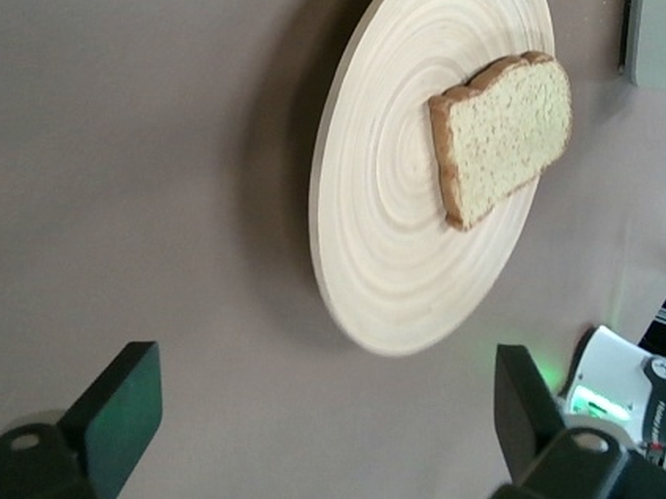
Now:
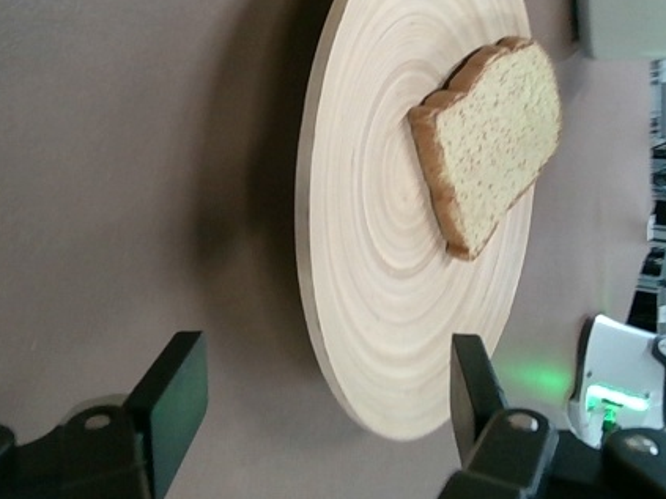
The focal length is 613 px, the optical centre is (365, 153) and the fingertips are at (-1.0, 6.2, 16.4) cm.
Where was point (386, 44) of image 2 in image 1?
[417, 41]
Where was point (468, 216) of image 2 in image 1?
[467, 193]
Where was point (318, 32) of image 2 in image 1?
[356, 23]
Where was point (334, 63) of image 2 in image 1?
[364, 49]
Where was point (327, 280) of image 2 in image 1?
[332, 214]
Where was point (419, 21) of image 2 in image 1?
[451, 26]
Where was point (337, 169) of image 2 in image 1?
[356, 131]
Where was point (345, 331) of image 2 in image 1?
[342, 257]
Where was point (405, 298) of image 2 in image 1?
[400, 247]
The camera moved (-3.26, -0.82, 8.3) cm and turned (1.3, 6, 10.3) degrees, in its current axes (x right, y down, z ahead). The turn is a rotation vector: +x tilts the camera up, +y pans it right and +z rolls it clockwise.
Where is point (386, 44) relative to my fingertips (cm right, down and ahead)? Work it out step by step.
In image 1: (417, 41)
Lens distortion: small
With the camera's turn undone = (417, 41) rotated by (-1.3, -6, -10.3) degrees = (333, 54)
Disparity in x = 333 - 386 = -53 px
Pixels from centre = 333 - 365 = -32 px
Depth = (focal length × move right - pixels from centre × move ahead) / disparity = (613 × (-3.26) - (-32) × 8.3) / (-53) = (-1998.38 - (-265.6)) / (-53) = -1732.78 / (-53) = 32.7 cm
Right of the camera = (x - centre x) × depth / focal length = (386 - 365) × 32.7 / 613 = 1.1 cm
Down from the camera = (y - centre y) × depth / focal length = (44 - 153) × 32.7 / 613 = -5.8 cm
Offset = (right, down, depth) - fingertips = (1.1, -5.8, 32.7) - (-1.0, 6.2, 16.4) = (2.1, -12.0, 16.3) cm
Between the fingers? no
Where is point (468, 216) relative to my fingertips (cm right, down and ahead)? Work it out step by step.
In image 1: (467, 193)
Lens distortion: small
With the camera's turn undone = (467, 193) rotated by (-1.3, -6, -10.3) degrees = (409, 193)
Disparity in x = 409 - 468 = -59 px
Pixels from centre = 409 - 365 = 44 px
Depth = (focal length × move right - pixels from centre × move ahead) / disparity = (613 × (-3.26) - 44 × 8.3) / (-59) = (-1998.38 - 365.2) / (-59) = -2363.58 / (-59) = 40.1 cm
Right of the camera = (x - centre x) × depth / focal length = (468 - 365) × 40.1 / 613 = 6.7 cm
Down from the camera = (y - centre y) × depth / focal length = (216 - 153) × 40.1 / 613 = 4.1 cm
Offset = (right, down, depth) - fingertips = (6.7, 4.1, 40.1) - (-1.0, 6.2, 16.4) = (7.7, -2.1, 23.7) cm
Between the fingers? no
